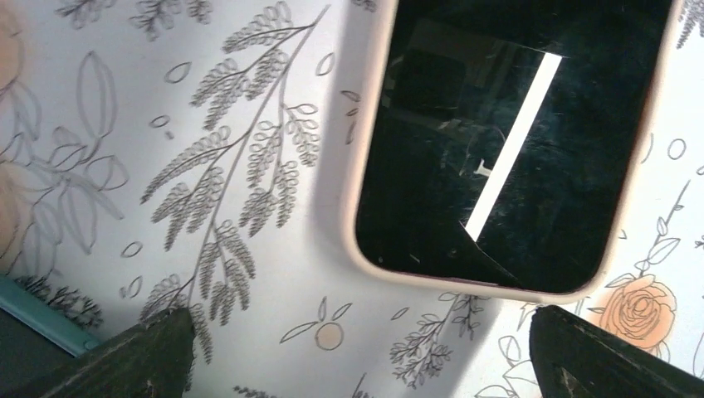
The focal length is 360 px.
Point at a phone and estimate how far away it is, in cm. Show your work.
Pixel: (514, 83)
Endpoints: (365, 108), (639, 161)
Span in the image = √((639 - 365)² + (161 - 108)²) = 279 px
Real span ≈ 7.5 cm
Distance from the camera = focal length × real span / span in the image = 360 × 7.5 / 279 = 9.7 cm
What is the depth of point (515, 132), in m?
0.092
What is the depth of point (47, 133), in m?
0.088
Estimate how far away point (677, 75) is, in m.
0.106
